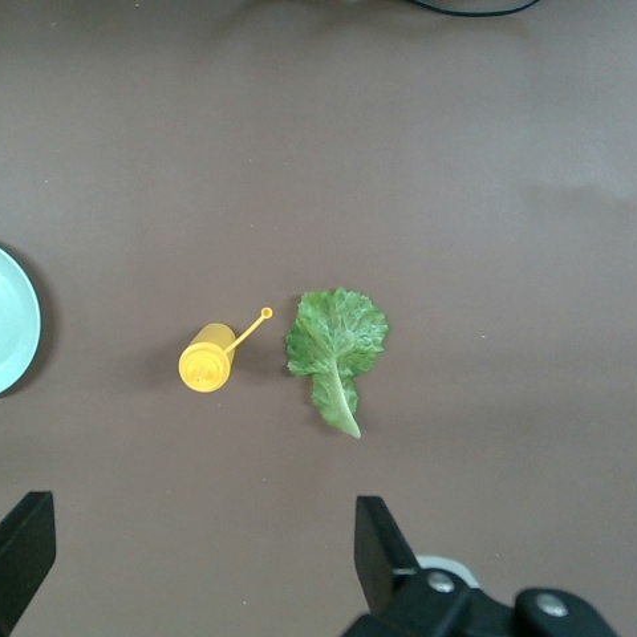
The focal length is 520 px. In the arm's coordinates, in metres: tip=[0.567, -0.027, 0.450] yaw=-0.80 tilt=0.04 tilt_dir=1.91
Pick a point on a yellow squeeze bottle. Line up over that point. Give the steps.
Yellow squeeze bottle: pixel (206, 358)
Where the gripper would land: (244, 333)
Error right in the image: about -0.031 m
Error up in the image: about -0.005 m
Image right, in the arm's axes = (cos(yaw), sin(yaw)) = (cos(-0.80), sin(-0.80)) = (0.697, -0.717)
Image up, in the arm's axes = (-sin(yaw), cos(yaw)) = (0.717, 0.697)
Move = error right * image right + error up * image up = -0.031 * (0.697, -0.717) + (-0.005) * (0.717, 0.697) = (-0.025, 0.019) m
Target = tip + move = (0.567, -0.027) + (-0.025, 0.019) = (0.542, -0.008) m
Length of the move = sqrt((-0.025)^2 + 0.019^2) = 0.031 m
Lined up to begin with (within 0.02 m)? 0.031 >= 0.02, so no
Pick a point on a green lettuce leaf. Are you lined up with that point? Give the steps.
Green lettuce leaf: pixel (339, 331)
Where the gripper would land: (244, 333)
Error right in the image: about 0.110 m
Error up in the image: about 0.004 m
Image right, in the arm's axes = (cos(yaw), sin(yaw)) = (cos(-0.80), sin(-0.80)) = (0.697, -0.717)
Image up, in the arm's axes = (-sin(yaw), cos(yaw)) = (0.717, 0.697)
Move = error right * image right + error up * image up = 0.110 * (0.697, -0.717) + 0.004 * (0.717, 0.697) = (0.080, -0.076) m
Target = tip + move = (0.567, -0.027) + (0.080, -0.076) = (0.647, -0.103) m
Length of the move = sqrt(0.080^2 + (-0.076)^2) = 0.110 m
Lined up (within 0.02 m)? 0.110 >= 0.02, so no
